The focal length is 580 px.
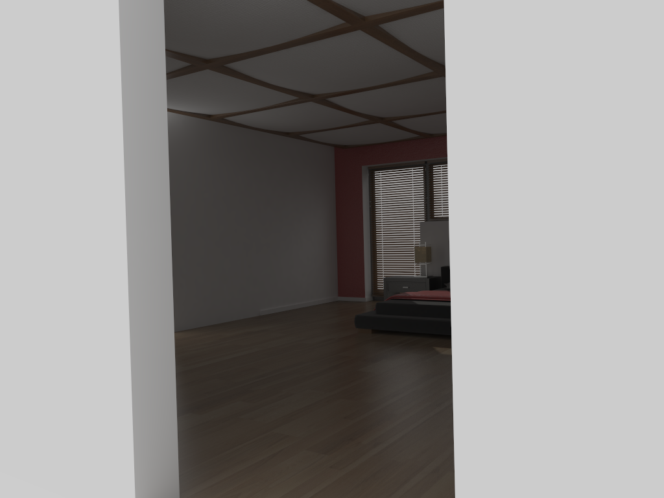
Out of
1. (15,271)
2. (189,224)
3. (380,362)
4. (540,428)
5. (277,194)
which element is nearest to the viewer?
(540,428)

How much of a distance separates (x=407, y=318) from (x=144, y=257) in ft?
13.0

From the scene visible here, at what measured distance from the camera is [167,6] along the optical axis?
3236 millimetres

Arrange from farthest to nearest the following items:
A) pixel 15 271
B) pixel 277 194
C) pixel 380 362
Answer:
pixel 277 194, pixel 380 362, pixel 15 271

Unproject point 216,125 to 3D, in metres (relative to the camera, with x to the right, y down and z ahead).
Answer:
(-1.40, -1.50, 6.99)

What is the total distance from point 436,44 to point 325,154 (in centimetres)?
497

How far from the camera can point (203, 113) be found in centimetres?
617

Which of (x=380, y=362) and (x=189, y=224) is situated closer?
(x=380, y=362)

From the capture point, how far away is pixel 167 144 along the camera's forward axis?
218cm

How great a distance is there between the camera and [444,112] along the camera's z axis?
6385 mm

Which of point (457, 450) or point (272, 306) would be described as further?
point (272, 306)

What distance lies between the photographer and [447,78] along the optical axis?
135 cm

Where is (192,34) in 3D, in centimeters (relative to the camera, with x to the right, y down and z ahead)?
(-89, -137, 366)

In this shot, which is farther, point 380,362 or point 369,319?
point 369,319

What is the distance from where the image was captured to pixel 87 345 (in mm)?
2172

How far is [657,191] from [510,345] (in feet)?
1.43

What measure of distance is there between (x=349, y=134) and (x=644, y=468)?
6605 millimetres

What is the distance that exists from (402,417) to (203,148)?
15.2 feet

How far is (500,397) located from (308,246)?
7284mm

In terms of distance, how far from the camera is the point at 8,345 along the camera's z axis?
2.49 m

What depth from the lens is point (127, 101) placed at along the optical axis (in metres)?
2.03

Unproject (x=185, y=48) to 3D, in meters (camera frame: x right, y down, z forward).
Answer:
(-1.03, -1.41, 4.03)

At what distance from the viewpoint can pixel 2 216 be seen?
2.49 m
